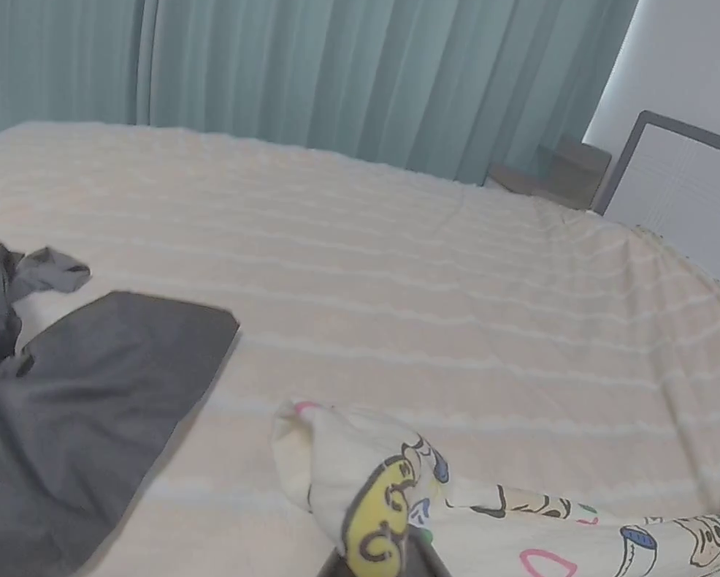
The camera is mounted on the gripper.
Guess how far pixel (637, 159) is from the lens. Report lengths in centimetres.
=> approximately 113.7 cm
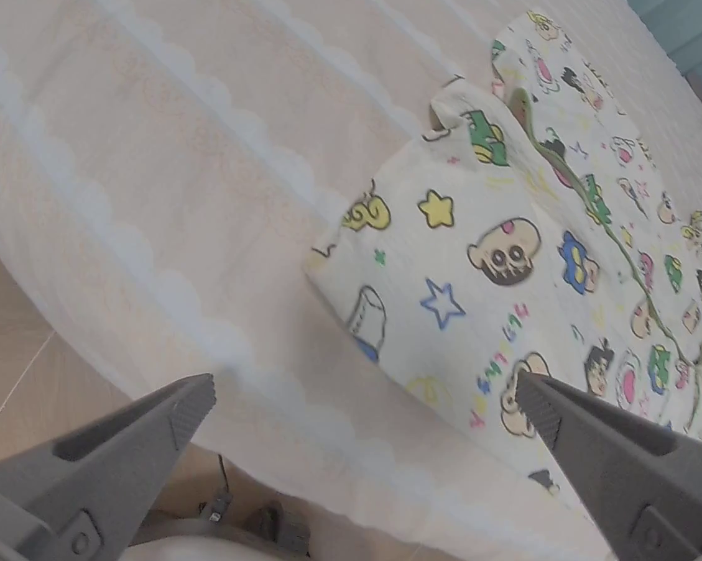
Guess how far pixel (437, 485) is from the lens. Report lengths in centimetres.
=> approximately 16.0 cm
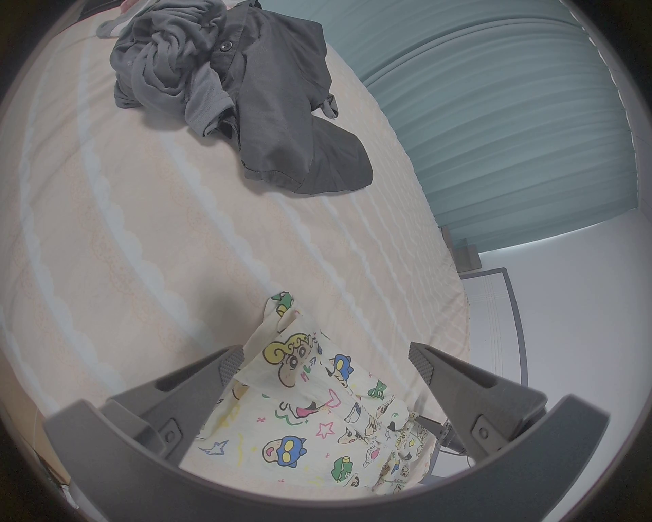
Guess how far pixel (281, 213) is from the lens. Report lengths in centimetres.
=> approximately 19.8 cm
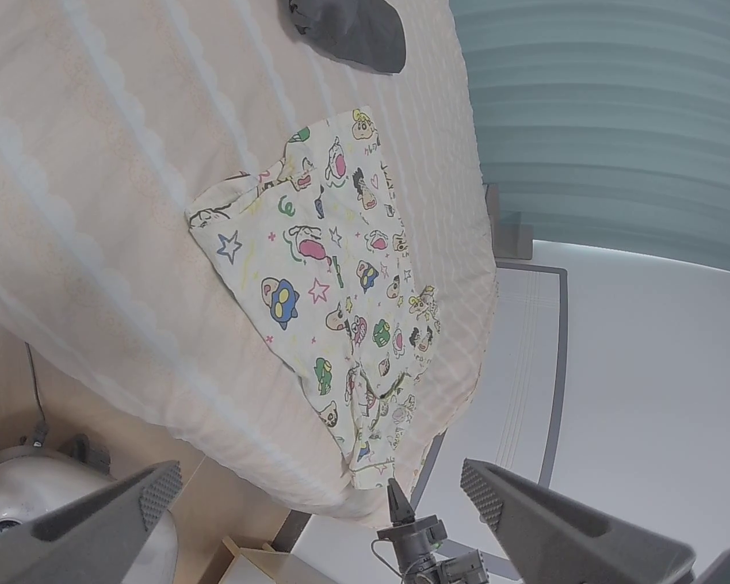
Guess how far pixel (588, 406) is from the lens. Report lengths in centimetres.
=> approximately 101.7 cm
